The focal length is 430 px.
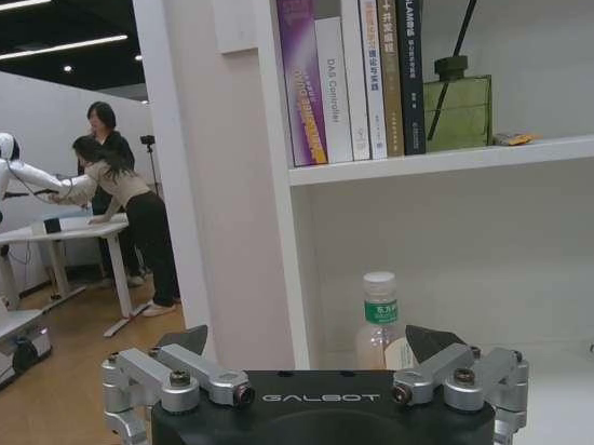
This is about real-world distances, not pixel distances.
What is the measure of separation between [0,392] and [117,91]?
4.686 metres

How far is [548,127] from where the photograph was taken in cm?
66.8

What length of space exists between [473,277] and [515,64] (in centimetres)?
34.1

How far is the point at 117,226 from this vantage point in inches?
120.83

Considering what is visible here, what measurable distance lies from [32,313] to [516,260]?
110.72 inches

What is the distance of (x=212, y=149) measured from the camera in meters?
0.746

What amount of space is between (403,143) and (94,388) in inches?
90.77

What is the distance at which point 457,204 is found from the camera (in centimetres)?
70.5

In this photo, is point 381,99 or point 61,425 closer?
point 381,99

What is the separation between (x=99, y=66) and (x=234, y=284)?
20.269ft

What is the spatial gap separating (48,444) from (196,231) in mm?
1665

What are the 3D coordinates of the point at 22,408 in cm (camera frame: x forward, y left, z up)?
(209.2, 140.7, -95.3)

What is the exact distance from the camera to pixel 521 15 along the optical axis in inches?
25.42

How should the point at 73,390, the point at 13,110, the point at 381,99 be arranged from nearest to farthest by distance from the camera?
the point at 381,99 → the point at 73,390 → the point at 13,110

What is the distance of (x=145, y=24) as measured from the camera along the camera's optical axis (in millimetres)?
711

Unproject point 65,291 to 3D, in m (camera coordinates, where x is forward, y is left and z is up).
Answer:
(3.784, 2.113, -0.625)

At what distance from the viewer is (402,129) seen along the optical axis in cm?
51.3

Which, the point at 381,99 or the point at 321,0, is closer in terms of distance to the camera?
the point at 381,99

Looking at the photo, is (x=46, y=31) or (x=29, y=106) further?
(x=46, y=31)

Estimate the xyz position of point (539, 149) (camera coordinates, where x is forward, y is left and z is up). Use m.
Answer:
(0.449, -0.253, 0.076)

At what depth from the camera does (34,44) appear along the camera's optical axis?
570.7 centimetres

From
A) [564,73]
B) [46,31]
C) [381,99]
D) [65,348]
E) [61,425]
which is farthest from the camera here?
[46,31]

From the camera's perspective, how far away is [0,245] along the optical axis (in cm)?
293.1
